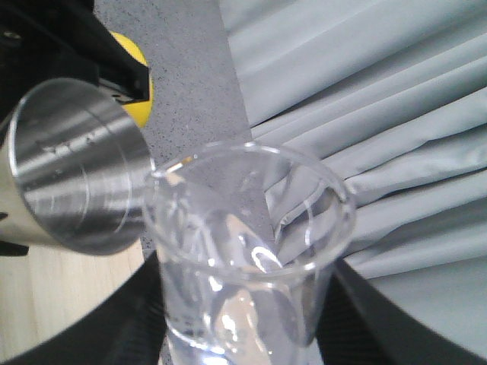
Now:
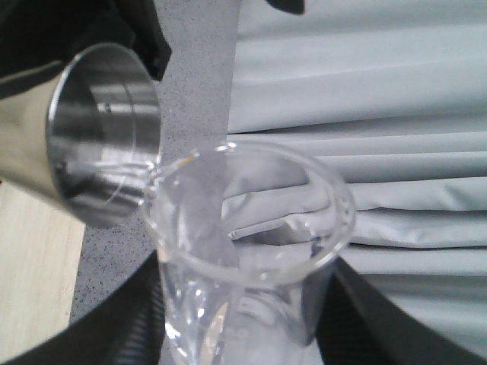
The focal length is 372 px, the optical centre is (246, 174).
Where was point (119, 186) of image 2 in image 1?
[126, 211]
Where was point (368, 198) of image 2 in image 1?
[411, 137]
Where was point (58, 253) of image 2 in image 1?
hidden
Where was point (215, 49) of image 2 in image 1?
[209, 52]
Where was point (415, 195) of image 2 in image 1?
[460, 116]
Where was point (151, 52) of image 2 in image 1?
[129, 77]
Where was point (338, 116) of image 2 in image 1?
[352, 68]
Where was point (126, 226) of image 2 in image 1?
hidden
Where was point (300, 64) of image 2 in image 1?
[295, 32]
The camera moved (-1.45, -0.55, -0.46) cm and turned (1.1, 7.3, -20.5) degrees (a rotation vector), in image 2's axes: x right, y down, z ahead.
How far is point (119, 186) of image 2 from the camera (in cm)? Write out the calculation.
Match in image 1: (126, 211)
Lens distortion: small
With the camera's turn undone = (126, 211) rotated by (-1.1, -7.3, 20.5) degrees = (65, 165)
Shift in x = 65 − 119 = -54 px
Pixels from centre = 65 − 246 = -181 px
Depth = (focal length × move right − pixels from centre × move ahead) / shift = (372 × (-1.45) − (-181) × (-0.46)) / (-54) = (-539.4 − 83.26) / (-54) = -622.66 / (-54) = 11.5 cm
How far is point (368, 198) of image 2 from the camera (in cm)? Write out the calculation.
Match in image 1: (411, 137)
Lens distortion: small
With the camera's turn undone = (411, 137) rotated by (-1.1, -7.3, 20.5) degrees = (359, 195)
Shift in x = 359 − 368 = -9 px, too small to triangulate
Depth ≈ 53.7 cm
